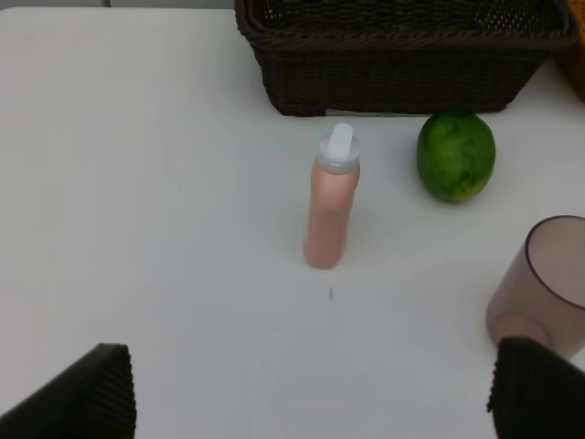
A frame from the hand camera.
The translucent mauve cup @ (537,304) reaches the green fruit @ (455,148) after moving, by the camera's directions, 16mm to the left, 108mm up and 112mm forward.
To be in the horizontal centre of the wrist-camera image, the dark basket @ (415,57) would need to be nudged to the left.
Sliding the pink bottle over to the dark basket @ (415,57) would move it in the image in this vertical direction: up.
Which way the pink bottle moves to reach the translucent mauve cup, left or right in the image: right.
